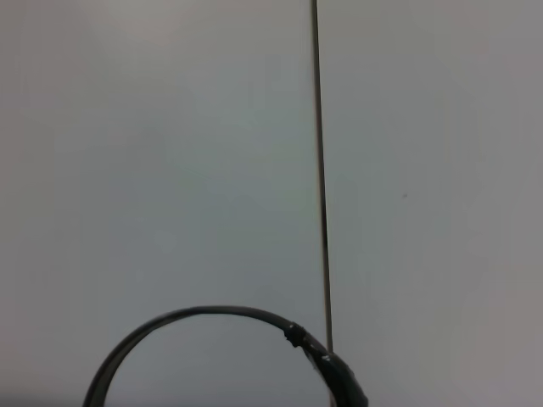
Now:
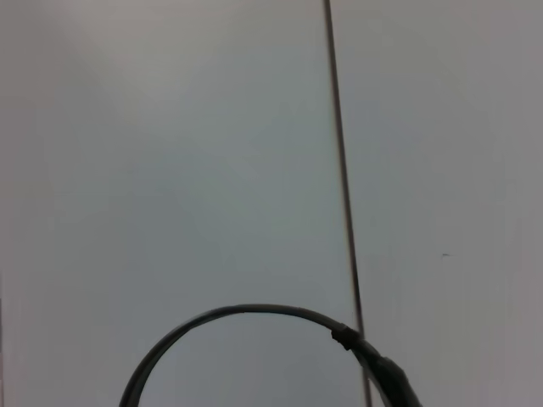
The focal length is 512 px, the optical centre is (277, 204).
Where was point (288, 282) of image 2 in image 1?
[262, 216]
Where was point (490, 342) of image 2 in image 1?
[439, 273]
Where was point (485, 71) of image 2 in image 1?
[452, 28]
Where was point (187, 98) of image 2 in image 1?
[172, 38]
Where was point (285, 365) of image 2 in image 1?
[256, 291]
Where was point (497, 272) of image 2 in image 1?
[449, 212]
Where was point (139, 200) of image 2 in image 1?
[122, 134]
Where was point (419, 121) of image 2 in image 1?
[390, 72]
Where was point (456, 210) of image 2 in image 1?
[417, 155]
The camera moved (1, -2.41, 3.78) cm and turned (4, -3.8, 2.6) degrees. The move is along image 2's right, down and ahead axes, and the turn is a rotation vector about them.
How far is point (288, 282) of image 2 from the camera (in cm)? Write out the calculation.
In image 1: (262, 216)
Lens distortion: small
With the camera's turn undone = (262, 216) rotated by (-4, 3.8, -2.6) degrees = (297, 252)
Parallax in y = 252 − 282 = -30 px
Pixels from centre = 252 − 204 = 48 px
Depth = (focal length × move down − pixels from centre × move ahead) / parallax = (512 × (-2.41) − 48 × 3.78) / (-30) = (-1233.92 − 181.44) / (-30) = -1415.36 / (-30) = 47.2 cm
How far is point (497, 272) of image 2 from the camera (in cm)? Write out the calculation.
In image 1: (449, 212)
Lens distortion: small
With the camera's turn undone = (449, 212) rotated by (-4, 3.8, -2.6) degrees = (489, 240)
Parallax in y = 240 − 272 = -32 px
Pixels from centre = 240 − 204 = 36 px
Depth = (focal length × move down − pixels from centre × move ahead) / parallax = (512 × (-2.41) − 36 × 3.78) / (-32) = (-1233.92 − 136.08) / (-32) = -1370 / (-32) = 42.8 cm
